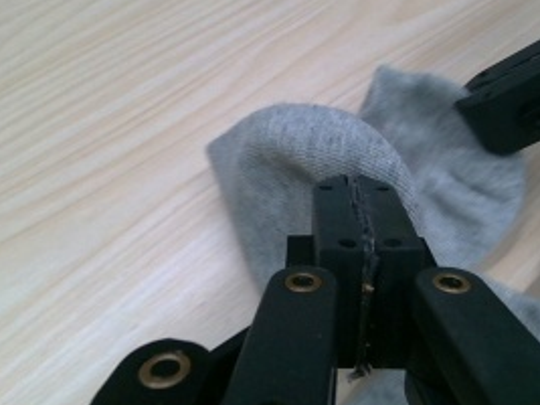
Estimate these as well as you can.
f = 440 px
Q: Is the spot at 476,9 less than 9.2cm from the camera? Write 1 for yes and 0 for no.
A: 0
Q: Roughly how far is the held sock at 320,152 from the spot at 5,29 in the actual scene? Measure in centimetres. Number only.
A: 20.4
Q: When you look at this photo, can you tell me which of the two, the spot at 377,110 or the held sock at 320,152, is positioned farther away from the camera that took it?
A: spot at 377,110
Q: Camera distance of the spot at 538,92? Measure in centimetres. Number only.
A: 12.3
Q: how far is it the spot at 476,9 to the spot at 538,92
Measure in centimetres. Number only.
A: 10.6
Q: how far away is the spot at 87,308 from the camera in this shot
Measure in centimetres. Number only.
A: 15.1
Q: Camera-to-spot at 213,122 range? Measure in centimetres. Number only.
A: 18.5
